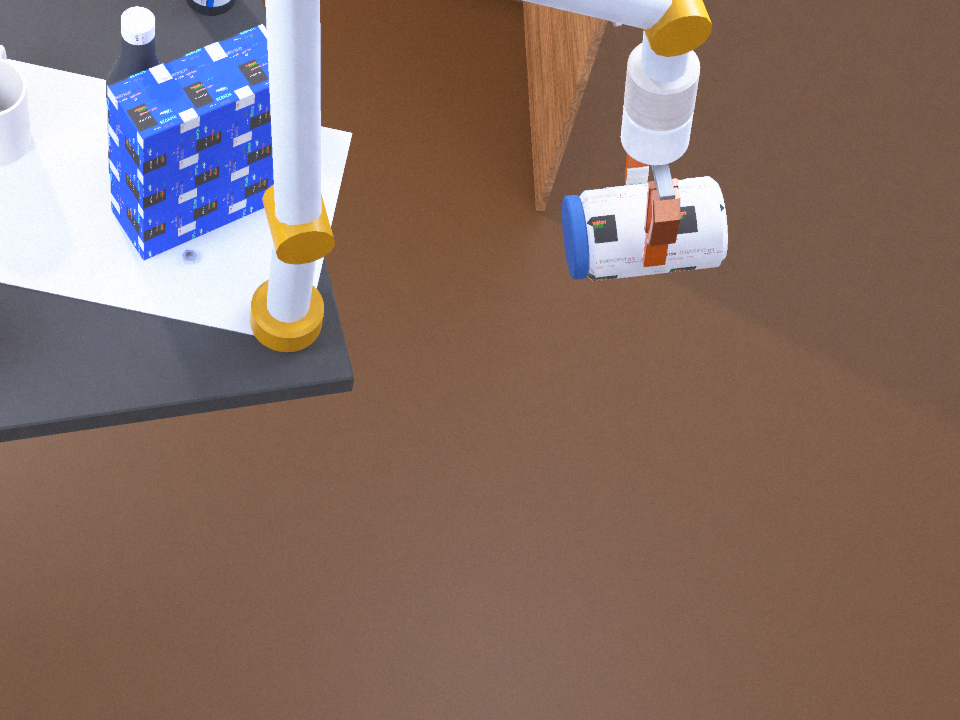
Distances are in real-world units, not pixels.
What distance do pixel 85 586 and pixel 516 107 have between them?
3.641ft

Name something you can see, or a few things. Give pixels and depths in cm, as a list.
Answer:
- jar [621, 234]: 175.3 cm

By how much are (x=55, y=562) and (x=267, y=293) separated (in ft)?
3.344

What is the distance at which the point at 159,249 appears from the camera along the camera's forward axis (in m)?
1.781

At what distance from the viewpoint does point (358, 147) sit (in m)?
3.034

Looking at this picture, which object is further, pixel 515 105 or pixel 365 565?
pixel 515 105

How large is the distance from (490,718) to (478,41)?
121.4 centimetres

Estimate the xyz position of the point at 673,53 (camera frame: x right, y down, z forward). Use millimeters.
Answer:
(161, -255, 1528)

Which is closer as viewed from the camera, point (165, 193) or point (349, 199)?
point (165, 193)

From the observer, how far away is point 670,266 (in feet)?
5.839

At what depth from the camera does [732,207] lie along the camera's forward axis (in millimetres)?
3093

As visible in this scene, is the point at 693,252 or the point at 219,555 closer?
the point at 693,252

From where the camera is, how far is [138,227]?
1745mm

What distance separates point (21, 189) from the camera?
5.904 ft

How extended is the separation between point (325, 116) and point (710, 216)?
140.7 centimetres

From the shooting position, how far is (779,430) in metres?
2.894

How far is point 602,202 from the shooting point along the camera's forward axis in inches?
69.37

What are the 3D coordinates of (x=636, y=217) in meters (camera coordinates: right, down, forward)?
(0.150, -0.136, 1.755)
